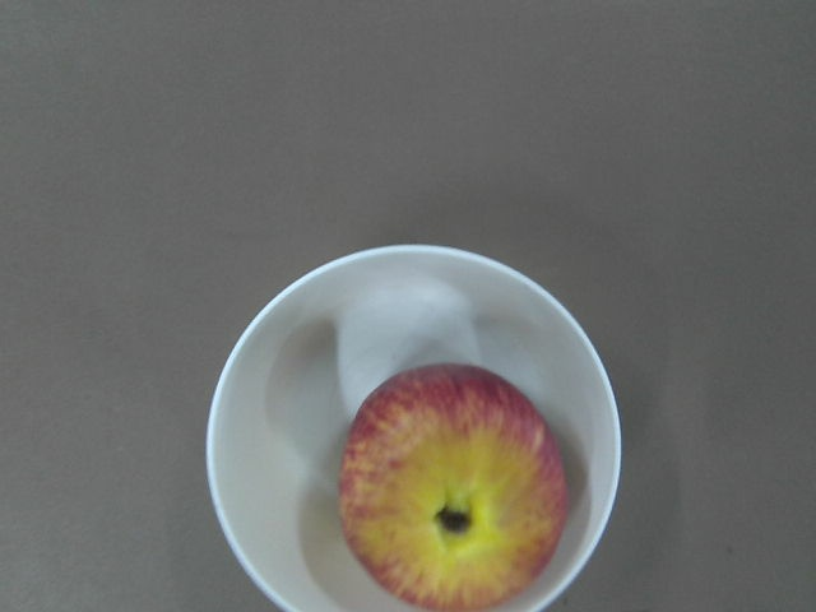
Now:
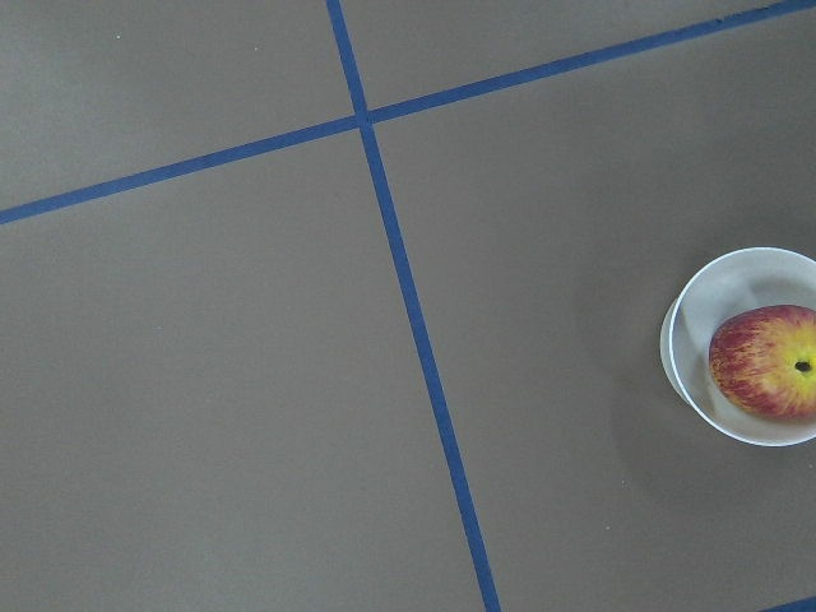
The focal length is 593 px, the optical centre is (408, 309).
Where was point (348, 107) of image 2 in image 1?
out of view
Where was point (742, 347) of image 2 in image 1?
[354, 449]
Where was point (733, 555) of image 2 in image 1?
out of view
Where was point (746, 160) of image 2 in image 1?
[527, 76]
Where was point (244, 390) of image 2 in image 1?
out of view
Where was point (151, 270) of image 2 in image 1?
out of view
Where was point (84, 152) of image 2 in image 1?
out of view
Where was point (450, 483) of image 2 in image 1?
out of view
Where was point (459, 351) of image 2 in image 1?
out of view
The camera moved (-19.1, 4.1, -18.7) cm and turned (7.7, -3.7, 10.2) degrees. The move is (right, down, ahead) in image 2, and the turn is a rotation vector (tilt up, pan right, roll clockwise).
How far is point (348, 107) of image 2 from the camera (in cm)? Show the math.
In image 1: out of view, so can't triangulate
Depth by eye ≈ 42.7 cm
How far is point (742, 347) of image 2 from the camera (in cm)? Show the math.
In image 1: (354, 449)
Lens distortion: small
Corrected for the turn = (354, 449) rotated by (-7.7, 3.7, -10.2) degrees = (425, 540)
Parallax in x = 425 − 742 = -317 px
Pixels from centre = 425 − 408 = 17 px
Depth = (focal length × move right − pixels from centre × move ahead) / parallax = (593 × (-19.1) − 17 × (-18.7)) / (-317) = (-11326.3 − (-317.9)) / (-317) = -11008.4 / (-317) = 34.7 cm
